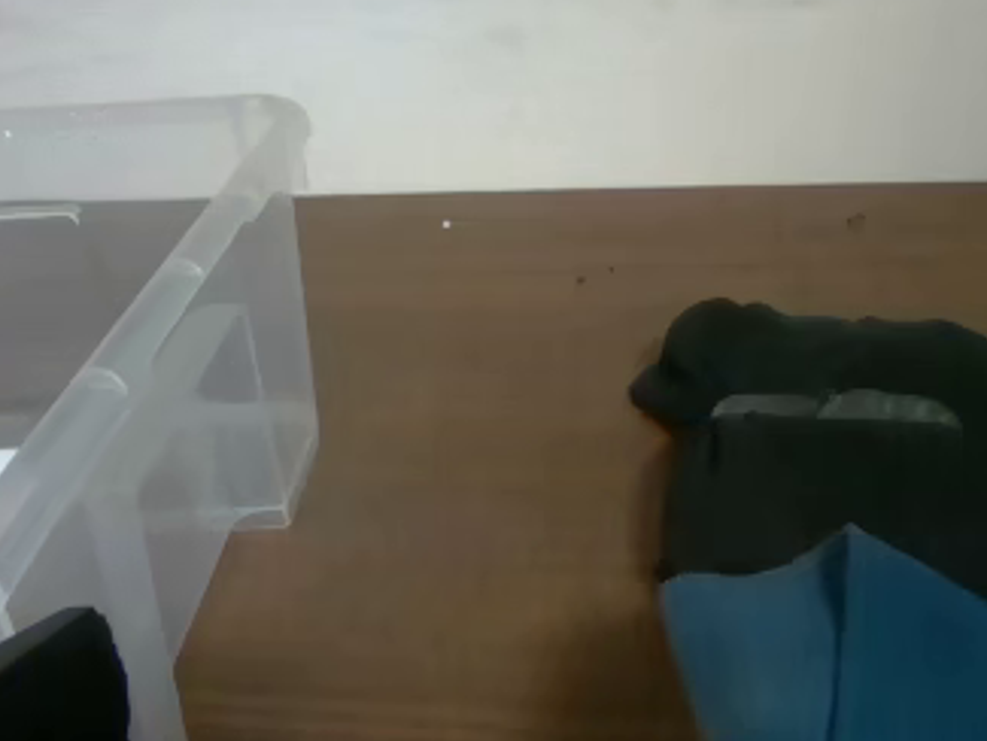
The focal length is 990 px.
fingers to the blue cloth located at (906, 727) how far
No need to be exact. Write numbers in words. thirteen centimetres
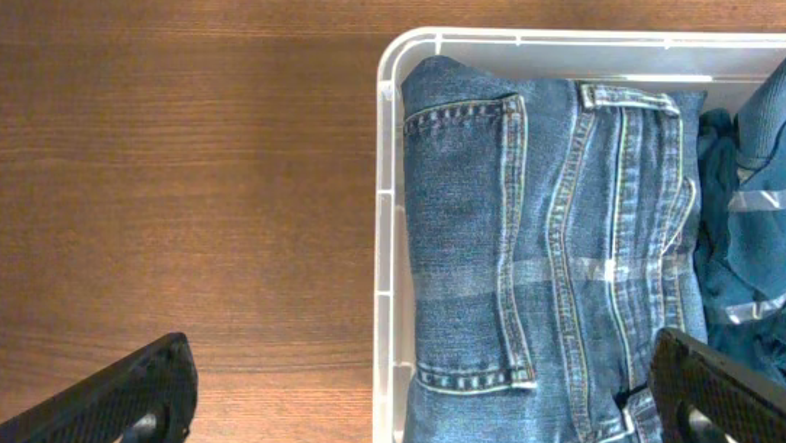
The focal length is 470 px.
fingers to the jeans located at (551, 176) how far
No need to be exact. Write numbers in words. eighteen centimetres
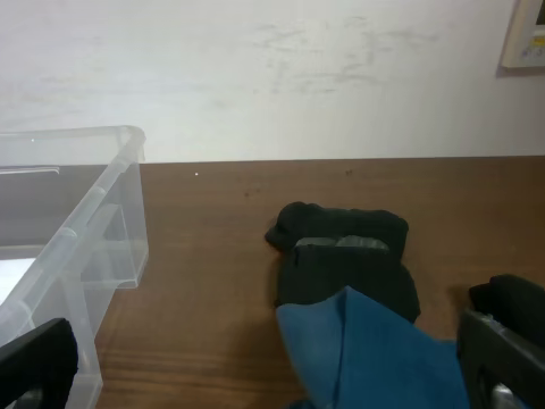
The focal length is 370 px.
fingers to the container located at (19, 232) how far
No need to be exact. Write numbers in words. forty-four centimetres
